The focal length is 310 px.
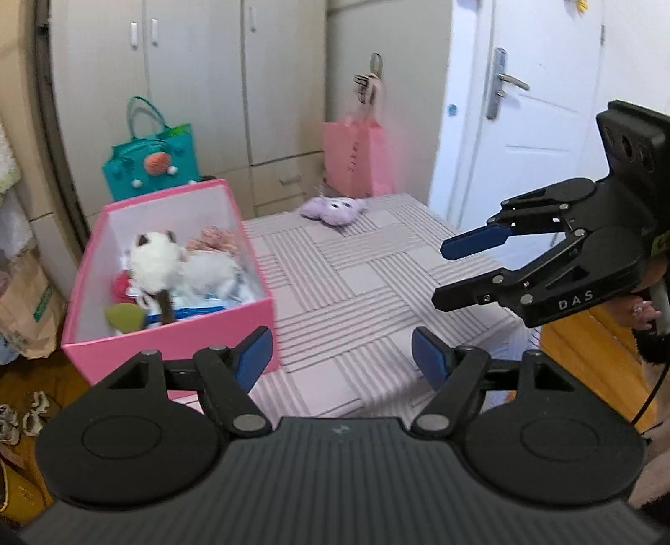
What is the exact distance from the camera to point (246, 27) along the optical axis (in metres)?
0.85

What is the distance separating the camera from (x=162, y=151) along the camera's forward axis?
784 millimetres

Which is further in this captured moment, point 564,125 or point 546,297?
point 564,125

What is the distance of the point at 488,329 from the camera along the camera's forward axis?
376 mm

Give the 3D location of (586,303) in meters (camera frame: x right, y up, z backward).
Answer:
(0.127, -0.023, -0.121)

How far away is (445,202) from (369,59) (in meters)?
0.55

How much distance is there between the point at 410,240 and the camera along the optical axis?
0.54 metres

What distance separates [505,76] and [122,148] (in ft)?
3.94

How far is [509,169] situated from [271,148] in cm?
91.3

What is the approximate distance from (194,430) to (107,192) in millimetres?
1190

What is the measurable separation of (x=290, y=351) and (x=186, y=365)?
0.26 meters

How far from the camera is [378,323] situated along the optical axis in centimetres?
38.5

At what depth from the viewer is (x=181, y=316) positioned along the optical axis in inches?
13.98

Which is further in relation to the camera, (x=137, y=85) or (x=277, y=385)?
(x=137, y=85)

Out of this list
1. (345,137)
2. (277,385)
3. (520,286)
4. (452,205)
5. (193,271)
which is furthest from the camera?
(345,137)

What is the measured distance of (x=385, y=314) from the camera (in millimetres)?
398

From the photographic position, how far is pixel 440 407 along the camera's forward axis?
6.5cm

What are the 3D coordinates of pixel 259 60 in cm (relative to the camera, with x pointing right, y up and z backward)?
(-29.2, 73.4, -95.8)

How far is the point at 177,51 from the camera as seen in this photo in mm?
773

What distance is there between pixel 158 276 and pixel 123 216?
15.4cm

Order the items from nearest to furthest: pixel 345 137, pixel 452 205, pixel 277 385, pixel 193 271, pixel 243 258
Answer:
pixel 277 385 < pixel 193 271 < pixel 243 258 < pixel 452 205 < pixel 345 137

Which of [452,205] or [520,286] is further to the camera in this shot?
[452,205]

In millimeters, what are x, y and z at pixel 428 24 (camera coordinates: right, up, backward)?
(238, 621, -631)
